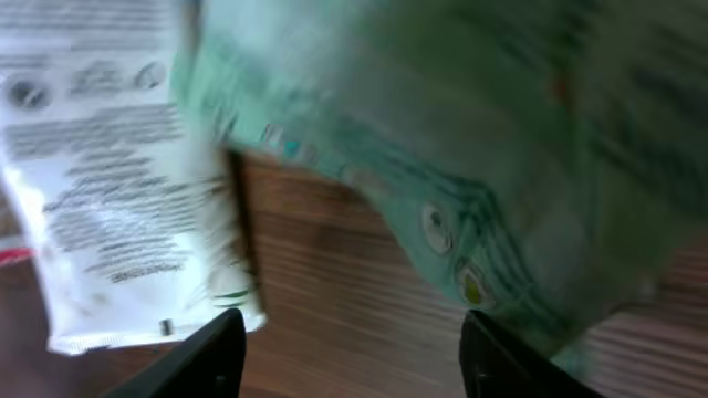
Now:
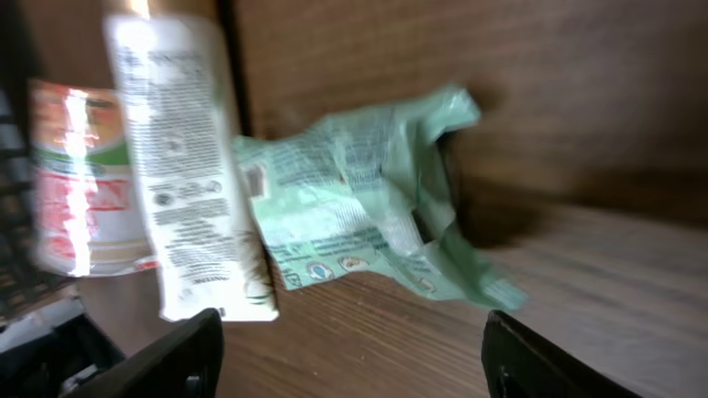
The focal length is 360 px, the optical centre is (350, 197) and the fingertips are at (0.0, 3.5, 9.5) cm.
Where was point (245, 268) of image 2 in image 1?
[213, 244]
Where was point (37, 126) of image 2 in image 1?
out of view
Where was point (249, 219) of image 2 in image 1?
[220, 147]
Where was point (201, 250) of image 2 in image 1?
[127, 213]
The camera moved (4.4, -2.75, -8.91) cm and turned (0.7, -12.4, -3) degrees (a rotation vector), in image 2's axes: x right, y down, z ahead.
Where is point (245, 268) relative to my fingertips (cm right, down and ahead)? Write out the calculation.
Same point in image 1: (213, 244)
Lens distortion: small
With the camera's turn undone = (213, 244) rotated by (-0.7, 12.4, 3) degrees = (294, 241)
Disparity in x = 294 - 245 = 49 px
Pixels from centre = 294 - 350 = -56 px
Depth = (focal length * move right - pixels from centre * move ahead) / disparity = (360 * 4.4 - (-56) * (-8.91)) / 49 = (1584 - 498.96) / 49 = 1085.04 / 49 = 22.1 cm
Right of the camera = (x - centre x) * depth / focal length = (245 - 350) * 22.1 / 360 = -6.4 cm
Down from the camera = (y - centre y) * depth / focal length = (268 - 197) * 22.1 / 360 = 4.4 cm
Offset = (right, down, depth) - fingertips = (-6.4, 4.4, 22.1) - (0.0, 3.5, 9.5) = (-6.4, 0.9, 12.6) cm
Between the fingers? no
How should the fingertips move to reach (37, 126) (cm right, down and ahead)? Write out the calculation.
Same point in image 1: out of view, so can't triangulate
Depth by eye ≈ 19.6 cm
Right of the camera ≈ -17.3 cm
Down from the camera ≈ -3.9 cm
Offset = (right, down, depth) - fingertips = (-17.3, -3.9, 19.6) - (0.0, 3.5, 9.5) = (-17.3, -7.4, 10.1) cm
Between the fingers? no
